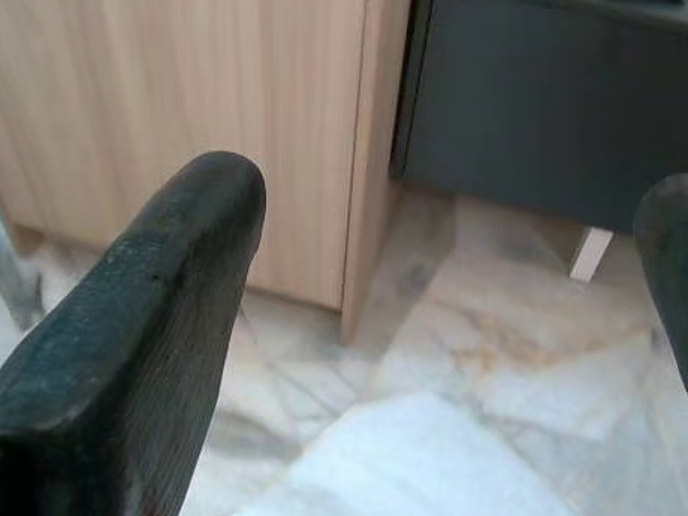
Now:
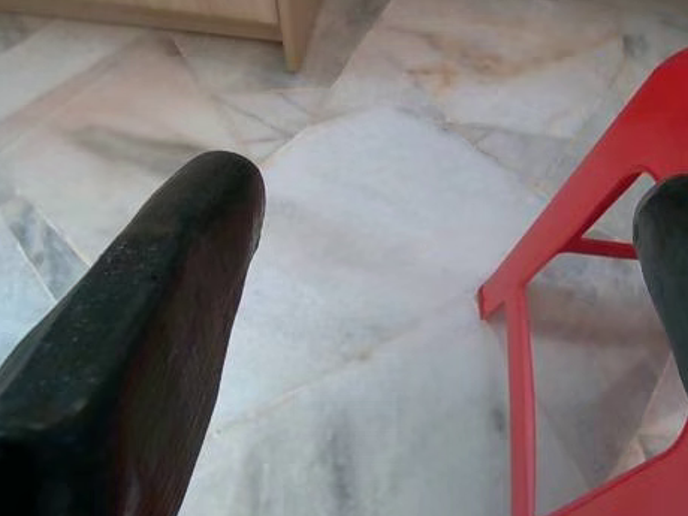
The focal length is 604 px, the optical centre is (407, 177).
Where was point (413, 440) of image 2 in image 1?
out of view
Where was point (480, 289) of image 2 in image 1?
out of view
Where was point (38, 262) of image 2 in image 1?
out of view
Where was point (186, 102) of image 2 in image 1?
[243, 367]
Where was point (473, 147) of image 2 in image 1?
[508, 444]
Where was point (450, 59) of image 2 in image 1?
[490, 341]
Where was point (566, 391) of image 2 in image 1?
out of view
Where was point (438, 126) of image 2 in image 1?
[476, 417]
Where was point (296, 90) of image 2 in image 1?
[346, 363]
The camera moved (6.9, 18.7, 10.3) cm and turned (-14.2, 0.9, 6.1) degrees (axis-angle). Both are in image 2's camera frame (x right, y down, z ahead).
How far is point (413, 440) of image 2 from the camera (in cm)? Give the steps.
In image 1: out of view, so can't triangulate
Depth by eye ≈ 61.5 cm
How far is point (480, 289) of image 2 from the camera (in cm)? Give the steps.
In image 1: out of view, so can't triangulate
Depth by eye ≈ 70.3 cm
